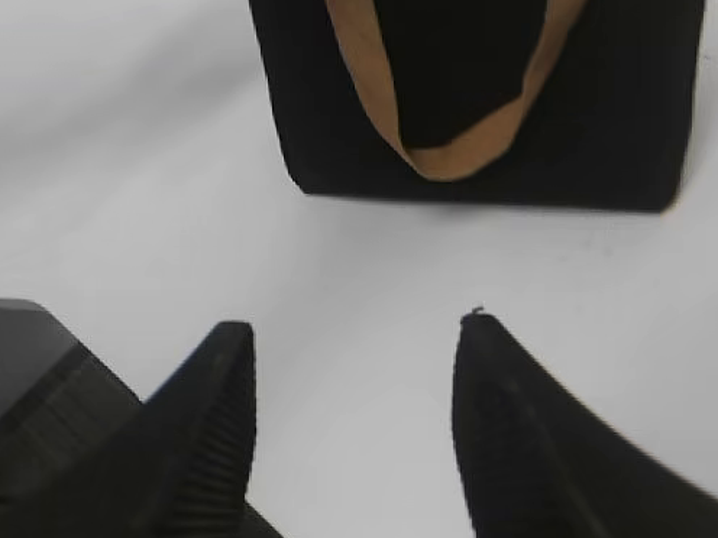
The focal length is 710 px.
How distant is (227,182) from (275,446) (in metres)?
0.196

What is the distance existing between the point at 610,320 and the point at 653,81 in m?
0.132

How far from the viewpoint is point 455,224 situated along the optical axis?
453mm

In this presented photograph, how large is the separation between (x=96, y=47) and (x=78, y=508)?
616mm

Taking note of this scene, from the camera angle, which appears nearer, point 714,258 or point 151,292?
point 714,258

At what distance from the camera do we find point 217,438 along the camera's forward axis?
95mm

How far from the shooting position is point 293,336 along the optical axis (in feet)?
1.435

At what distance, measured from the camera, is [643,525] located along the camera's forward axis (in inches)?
2.61

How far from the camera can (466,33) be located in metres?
0.365

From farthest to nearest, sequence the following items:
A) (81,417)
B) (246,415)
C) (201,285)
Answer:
(81,417)
(201,285)
(246,415)

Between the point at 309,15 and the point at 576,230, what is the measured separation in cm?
20.4

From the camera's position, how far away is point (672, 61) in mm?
349

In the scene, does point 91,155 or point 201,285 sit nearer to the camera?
point 201,285

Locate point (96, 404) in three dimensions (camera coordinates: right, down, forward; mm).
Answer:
(-488, 250, 1347)

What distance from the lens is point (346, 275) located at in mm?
451

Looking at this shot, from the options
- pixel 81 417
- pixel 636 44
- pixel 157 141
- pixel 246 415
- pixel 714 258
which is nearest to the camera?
pixel 246 415

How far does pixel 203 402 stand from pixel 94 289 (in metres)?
0.425

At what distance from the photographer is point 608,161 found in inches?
15.80

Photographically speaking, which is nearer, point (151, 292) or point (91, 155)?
point (151, 292)

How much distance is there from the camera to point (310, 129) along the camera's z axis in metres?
0.440

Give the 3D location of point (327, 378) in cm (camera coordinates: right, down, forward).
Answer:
(-1.8, 6.4, 42.0)

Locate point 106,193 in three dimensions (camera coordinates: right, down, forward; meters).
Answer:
(-0.187, -0.056, 0.526)

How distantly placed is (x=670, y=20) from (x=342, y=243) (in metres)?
0.229
